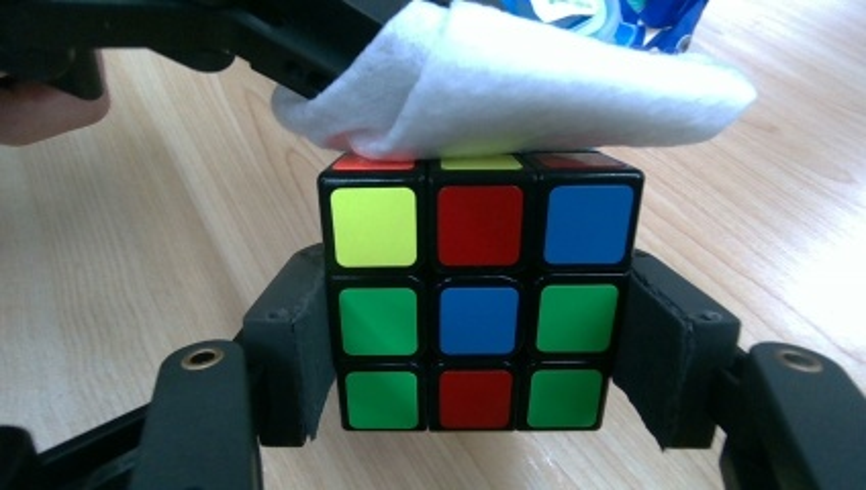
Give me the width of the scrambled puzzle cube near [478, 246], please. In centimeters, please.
Around 5.3 centimetres, I'd say.
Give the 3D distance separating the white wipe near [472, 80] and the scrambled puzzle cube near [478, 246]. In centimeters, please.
~2.7 centimetres
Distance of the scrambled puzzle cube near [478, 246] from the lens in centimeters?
Depth: 7.6 centimetres.
